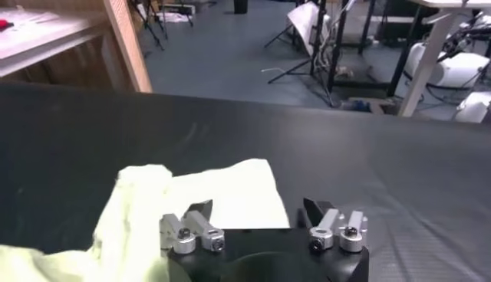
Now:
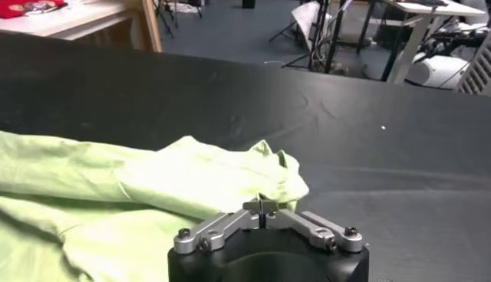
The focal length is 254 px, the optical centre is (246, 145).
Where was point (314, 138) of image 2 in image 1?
out of view
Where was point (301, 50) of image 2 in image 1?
[300, 55]
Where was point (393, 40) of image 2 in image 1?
[397, 37]
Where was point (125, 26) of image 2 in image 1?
[94, 46]
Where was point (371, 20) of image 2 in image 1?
[372, 18]
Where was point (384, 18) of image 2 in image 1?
[385, 15]
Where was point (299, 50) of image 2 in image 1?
[299, 55]
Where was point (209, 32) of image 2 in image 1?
[201, 41]
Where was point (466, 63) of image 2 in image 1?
[487, 60]
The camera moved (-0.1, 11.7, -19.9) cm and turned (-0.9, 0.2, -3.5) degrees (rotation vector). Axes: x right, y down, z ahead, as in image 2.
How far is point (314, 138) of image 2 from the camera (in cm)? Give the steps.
Same point in image 1: out of view, so can't triangulate
Estimated depth ~ 37.6 cm
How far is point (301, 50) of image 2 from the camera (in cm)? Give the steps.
Same point in image 1: (300, 55)
Lens distortion: small
Corrected for the turn = (300, 55) rotated by (0.9, -0.2, 3.5) degrees = (305, 54)
Shift in x = 305 - 301 = 4 px, too small to triangulate
Estimated depth ~ 304.0 cm
